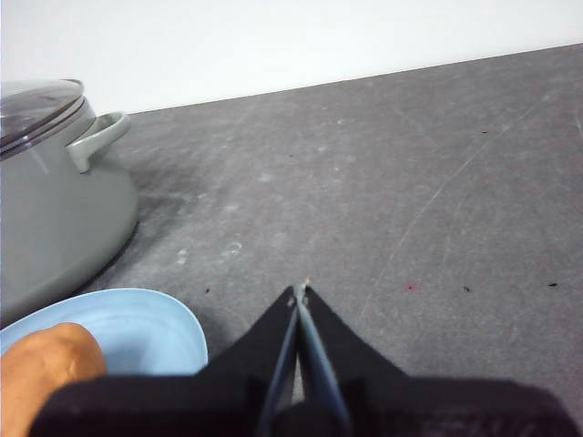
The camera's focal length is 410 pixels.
The plate at pixel (147,332) and the dark grey tabletop at pixel (410,182) are 0.269 m apart.
Checking the plate at pixel (147,332) against the spot at pixel (138,26), the one with less depth is the plate at pixel (147,332).
Checking the dark grey tabletop at pixel (410,182) against the spot at pixel (444,302), the one with less depth is the spot at pixel (444,302).
Behind the spot at pixel (281,191), at a greater camera distance, sits the spot at pixel (115,85), by 0.359 m.
The photo places the spot at pixel (343,391) at a depth of 0.070 m.
The spot at pixel (269,59) is at a depth of 0.729 m.
Relative to the camera, the spot at pixel (216,181) sits at a depth of 0.493 m.
